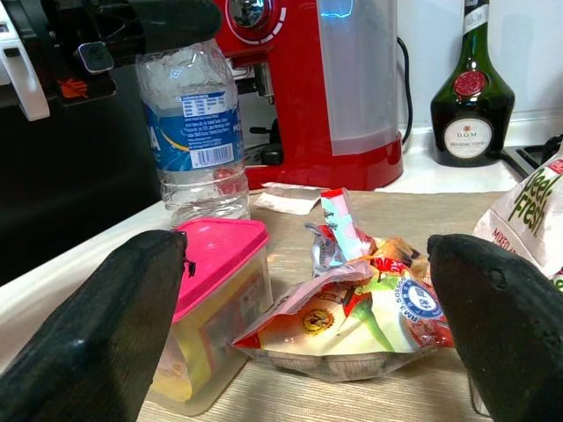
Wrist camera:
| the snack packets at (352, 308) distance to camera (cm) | 17.2 |
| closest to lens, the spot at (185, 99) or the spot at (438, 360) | spot at (438, 360) |
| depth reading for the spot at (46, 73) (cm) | 16.2 |
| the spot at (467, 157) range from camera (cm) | 45.7 |
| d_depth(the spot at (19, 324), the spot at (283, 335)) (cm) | 11.0 |
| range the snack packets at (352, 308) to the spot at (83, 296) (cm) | 13.3 |
